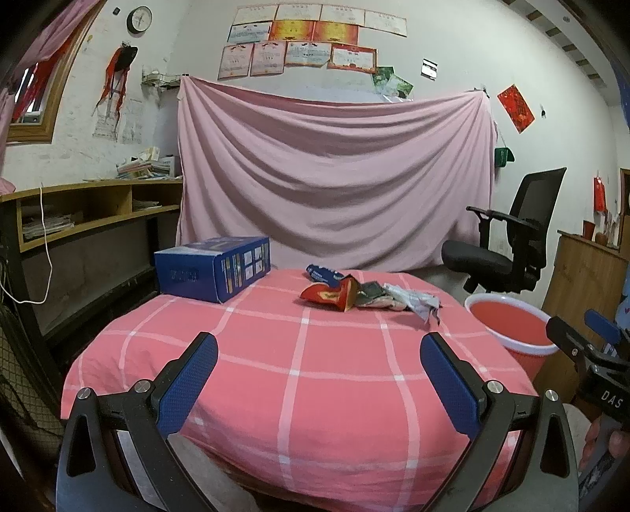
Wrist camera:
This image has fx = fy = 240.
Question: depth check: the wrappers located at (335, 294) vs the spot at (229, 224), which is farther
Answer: The spot at (229, 224)

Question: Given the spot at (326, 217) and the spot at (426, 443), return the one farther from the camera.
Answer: The spot at (326, 217)

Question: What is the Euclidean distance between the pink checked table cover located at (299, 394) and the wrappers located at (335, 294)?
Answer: 19.1 cm

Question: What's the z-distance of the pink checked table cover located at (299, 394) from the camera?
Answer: 19.3 cm

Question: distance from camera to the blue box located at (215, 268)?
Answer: 31.8 cm

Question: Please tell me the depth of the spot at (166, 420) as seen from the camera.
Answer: 5.7 cm

